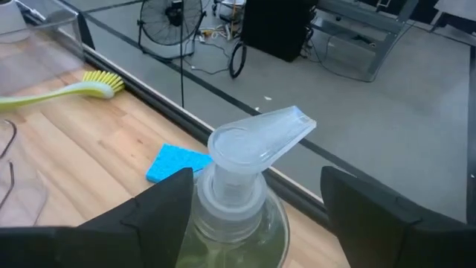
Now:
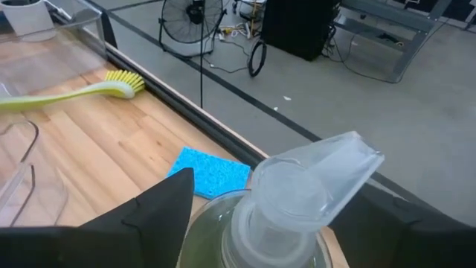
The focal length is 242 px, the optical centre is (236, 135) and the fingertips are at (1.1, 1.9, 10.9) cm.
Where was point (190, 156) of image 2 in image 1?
[170, 152]
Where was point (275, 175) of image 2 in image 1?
[227, 138]
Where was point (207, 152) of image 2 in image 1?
[187, 148]
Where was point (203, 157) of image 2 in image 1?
[183, 153]
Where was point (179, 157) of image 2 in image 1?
[159, 153]
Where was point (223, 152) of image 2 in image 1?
[203, 147]
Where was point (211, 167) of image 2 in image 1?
[192, 162]
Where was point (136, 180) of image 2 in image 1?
[117, 177]
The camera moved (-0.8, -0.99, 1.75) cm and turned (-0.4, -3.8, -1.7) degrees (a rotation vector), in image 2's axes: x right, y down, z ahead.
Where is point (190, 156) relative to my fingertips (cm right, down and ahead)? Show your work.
Same point in image 1: (170, 152)
Lens distortion: small
Without the rotation = (170, 152) rotated by (0.4, 3.8, 1.7) degrees = (187, 148)
Disparity in y = 148 - 156 = -8 px, too small to triangulate
Depth ≈ 34.4 cm
Right of the camera = (x - centre x) · depth / focal length = (190 - 236) · 34.4 / 242 = -6.5 cm
Down from the camera = (y - centre y) · depth / focal length = (156 - 135) · 34.4 / 242 = 3.0 cm
From the fingertips = (right, down, depth) - fingertips = (-6.5, 3.0, 34.4) - (1.1, 1.9, 10.9) = (-7.6, 1.1, 23.5) cm
Would closing now pinch that exact spot? no
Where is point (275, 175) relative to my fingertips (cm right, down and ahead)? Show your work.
Same point in image 1: (227, 138)
Lens distortion: small
Without the rotation = (227, 138) rotated by (0.4, 3.8, 1.7) degrees = (243, 136)
Disparity in y = 136 - 175 = -39 px
Pixels from centre = 136 - 135 = 1 px
Depth = (focal length · move down - pixels from centre · move ahead) / disparity = (242 · (-0.99) - 1 · 1.75) / (-39) = (-239.58 - 1.75) / (-39) = -241.33 / (-39) = 6.2 cm
Right of the camera = (x - centre x) · depth / focal length = (275 - 236) · 6.2 / 242 = 1.0 cm
Down from the camera = (y - centre y) · depth / focal length = (175 - 135) · 6.2 / 242 = 1.0 cm
From the fingertips = (right, down, depth) - fingertips = (1.0, 1.0, 6.2) - (1.1, 1.9, 10.9) = (-0.1, -0.9, -4.7) cm
Would closing now pinch that exact spot? no
